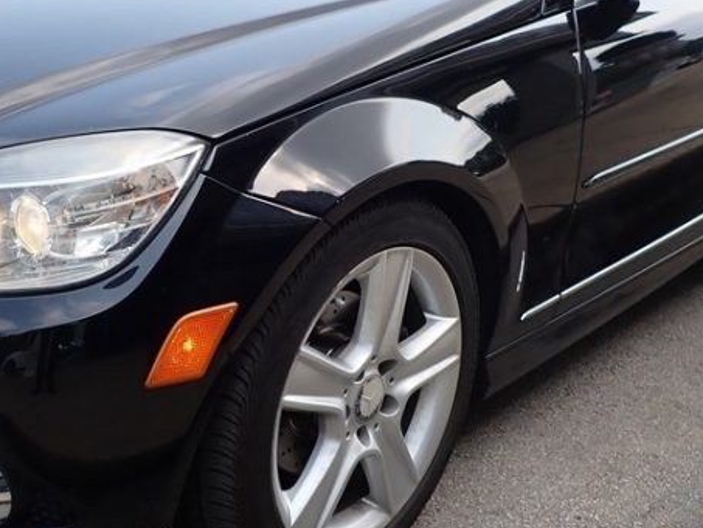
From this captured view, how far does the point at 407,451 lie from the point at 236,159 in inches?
29.5

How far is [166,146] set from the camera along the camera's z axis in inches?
66.6

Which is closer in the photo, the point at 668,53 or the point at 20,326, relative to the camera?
the point at 20,326

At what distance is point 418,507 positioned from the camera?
2.31 m

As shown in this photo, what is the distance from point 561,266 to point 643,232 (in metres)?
0.44

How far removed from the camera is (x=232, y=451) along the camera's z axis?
5.95ft

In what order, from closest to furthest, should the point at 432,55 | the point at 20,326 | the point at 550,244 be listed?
the point at 20,326
the point at 432,55
the point at 550,244

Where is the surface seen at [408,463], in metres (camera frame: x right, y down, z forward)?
(0.10, 0.37, 2.23)

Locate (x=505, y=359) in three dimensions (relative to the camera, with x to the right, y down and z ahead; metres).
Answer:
(0.32, 0.20, 2.50)

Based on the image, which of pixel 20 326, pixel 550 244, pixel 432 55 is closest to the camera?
pixel 20 326

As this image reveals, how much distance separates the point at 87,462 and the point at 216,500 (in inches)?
10.2

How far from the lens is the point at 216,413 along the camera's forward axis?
70.7 inches

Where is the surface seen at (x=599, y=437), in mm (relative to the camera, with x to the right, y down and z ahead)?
(589, 412, 2890)

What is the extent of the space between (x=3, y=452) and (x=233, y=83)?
0.66 metres

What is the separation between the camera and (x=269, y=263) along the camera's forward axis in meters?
1.77

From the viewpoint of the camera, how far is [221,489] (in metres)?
1.84

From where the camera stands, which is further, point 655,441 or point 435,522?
point 655,441

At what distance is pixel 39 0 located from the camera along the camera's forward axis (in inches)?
85.6

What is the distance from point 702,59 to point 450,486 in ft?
4.13

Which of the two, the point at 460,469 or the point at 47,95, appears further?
the point at 460,469

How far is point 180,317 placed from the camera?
5.49 ft

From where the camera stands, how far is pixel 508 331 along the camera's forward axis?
248 centimetres

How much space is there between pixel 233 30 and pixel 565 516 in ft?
4.09
